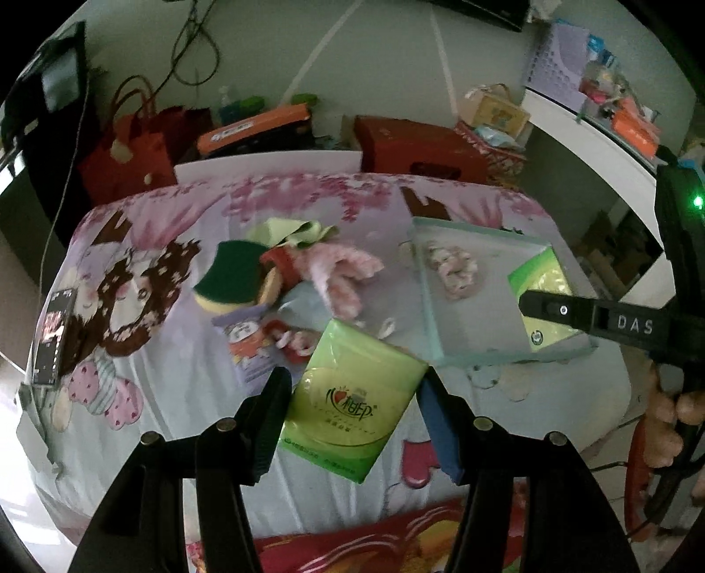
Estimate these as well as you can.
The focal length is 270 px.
- Taking 20cm as the threshold, is point [471, 190] beyond it from the camera? Answer yes or no.
- yes
- Taking 10cm as the threshold, is point [182, 406] beyond it from the camera? Answer yes or no.
- yes
- Taking 40cm as the threshold, is point [493, 411] beyond it from the camera? Answer yes or no.
- no
- Taking 40cm as the threshold, is point [179, 368] beyond it from the camera? Answer yes or no.
- no
- Taking 30cm as the threshold, is point [393, 479] beyond it from the camera? Answer yes or no.
- no
- Taking 42cm as the threshold, is point [465, 119] beyond it from the camera? Answer yes or no.
- yes
- distance from camera to point [238, 320]? Tell me briefly.
- The range from the camera to point [238, 320] is 25.4cm.
